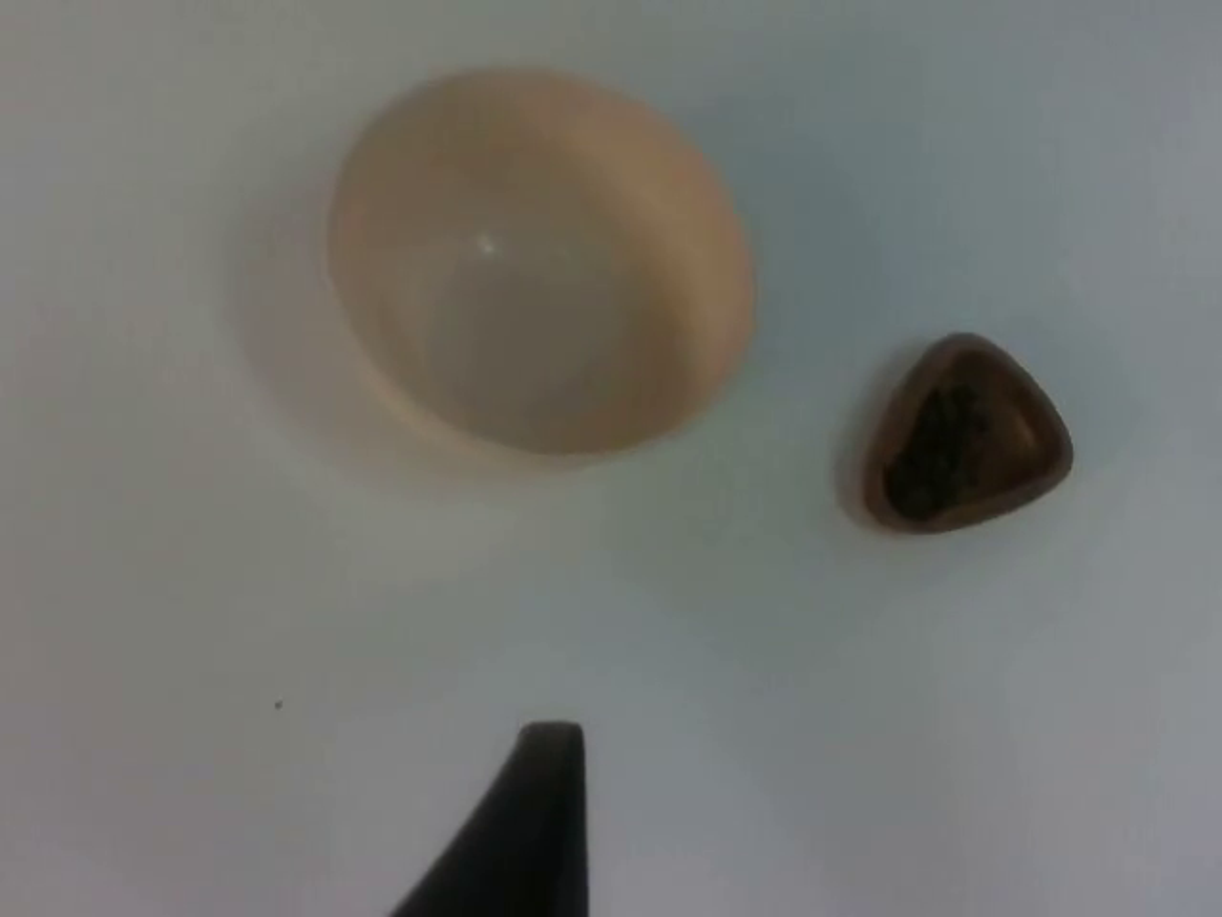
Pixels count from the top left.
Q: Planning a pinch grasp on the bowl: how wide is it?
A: approx. 16.0 centimeters
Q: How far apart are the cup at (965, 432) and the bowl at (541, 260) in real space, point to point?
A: approx. 18.5 centimeters
